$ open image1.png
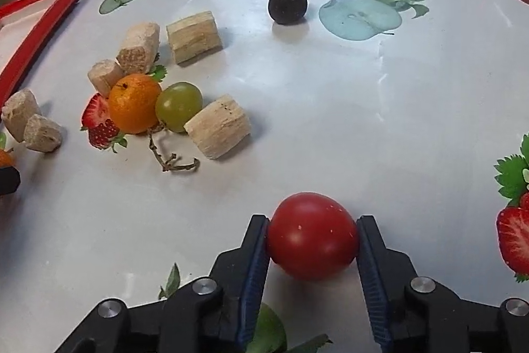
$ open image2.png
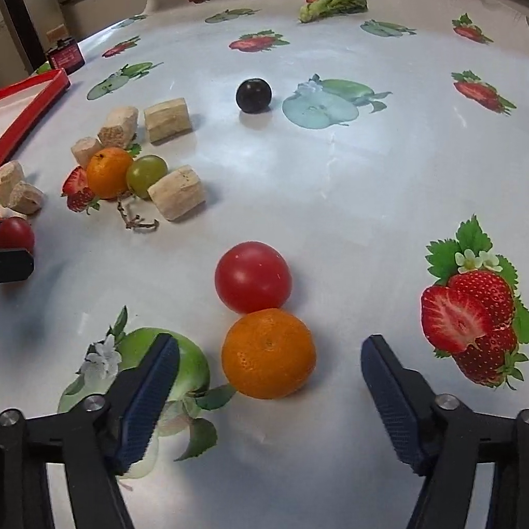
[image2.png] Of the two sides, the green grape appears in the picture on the left.
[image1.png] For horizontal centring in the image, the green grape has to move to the right.
